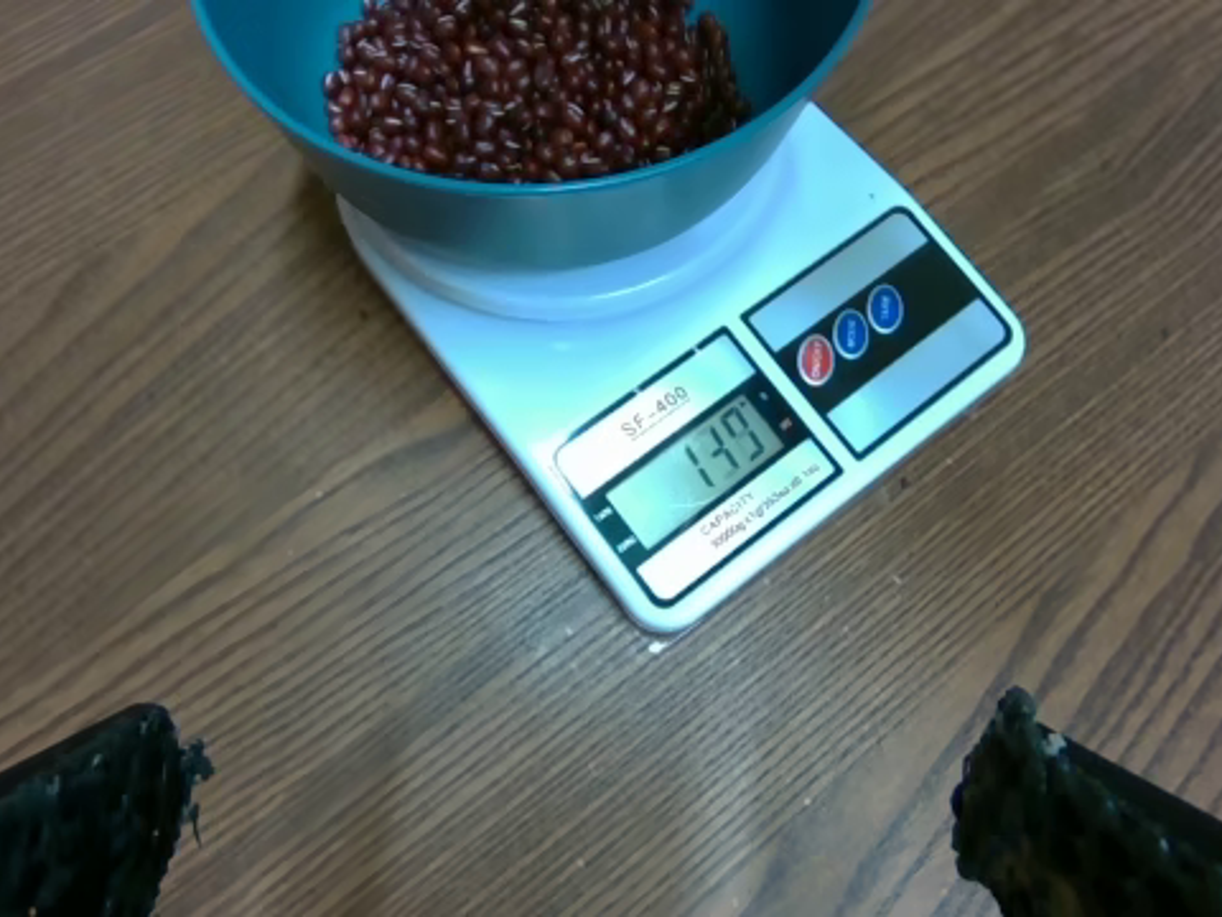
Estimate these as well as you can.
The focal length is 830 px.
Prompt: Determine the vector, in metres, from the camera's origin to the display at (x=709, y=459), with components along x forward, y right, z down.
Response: (0.239, 0.034, 0.000)

